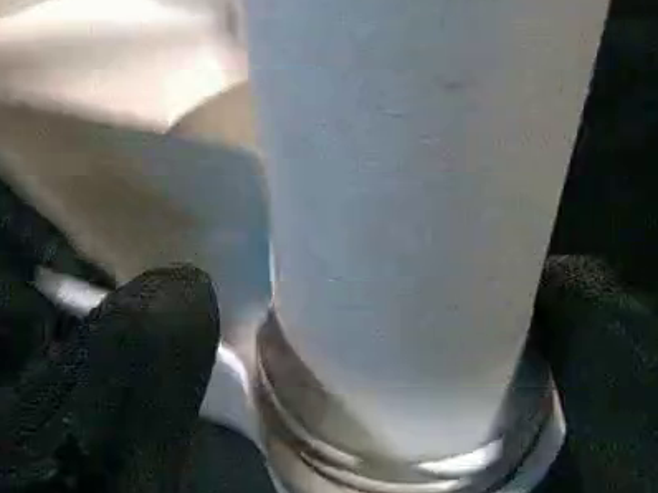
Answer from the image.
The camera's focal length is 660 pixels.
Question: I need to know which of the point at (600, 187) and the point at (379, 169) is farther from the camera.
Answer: point at (600, 187)

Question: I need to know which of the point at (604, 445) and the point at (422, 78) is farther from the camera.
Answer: point at (604, 445)

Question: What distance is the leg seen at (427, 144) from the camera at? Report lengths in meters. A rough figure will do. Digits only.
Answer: 0.06

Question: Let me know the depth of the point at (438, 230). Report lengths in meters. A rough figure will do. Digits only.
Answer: 0.07

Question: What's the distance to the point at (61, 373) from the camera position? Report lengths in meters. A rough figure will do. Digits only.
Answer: 0.07

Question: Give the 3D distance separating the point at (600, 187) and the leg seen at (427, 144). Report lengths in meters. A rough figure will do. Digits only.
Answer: 0.14

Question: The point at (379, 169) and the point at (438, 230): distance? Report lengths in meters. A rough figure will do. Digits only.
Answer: 0.01

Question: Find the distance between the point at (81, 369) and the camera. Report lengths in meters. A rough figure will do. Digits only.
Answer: 0.07

